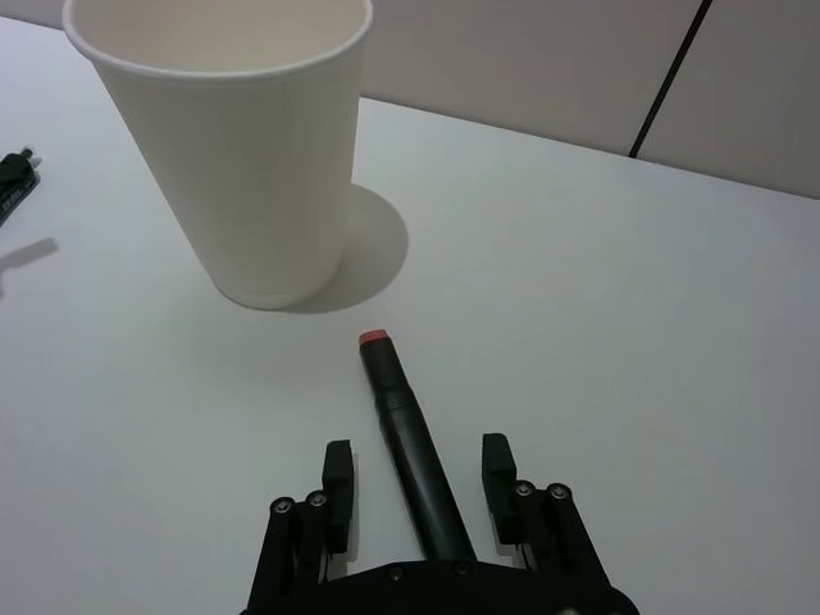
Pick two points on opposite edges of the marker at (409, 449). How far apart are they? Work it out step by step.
Actual size ≈ 1.5 cm
Opposite edges: (390, 456), (432, 442)
Size in the image = √((432 − 390)² + (456 − 442)²) = 44 px
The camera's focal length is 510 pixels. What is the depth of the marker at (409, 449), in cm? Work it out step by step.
Distance from the camera = focal length × actual size ÷ size in the image = 510 × 1.5 ÷ 44 = 17.4 cm
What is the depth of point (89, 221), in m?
0.257
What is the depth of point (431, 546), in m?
0.163
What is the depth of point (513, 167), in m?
0.293
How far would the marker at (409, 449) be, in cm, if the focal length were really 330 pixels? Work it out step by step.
Distance from the camera = focal length × actual size ÷ size in the image = 330 × 1.5 ÷ 44 = 11.2 cm
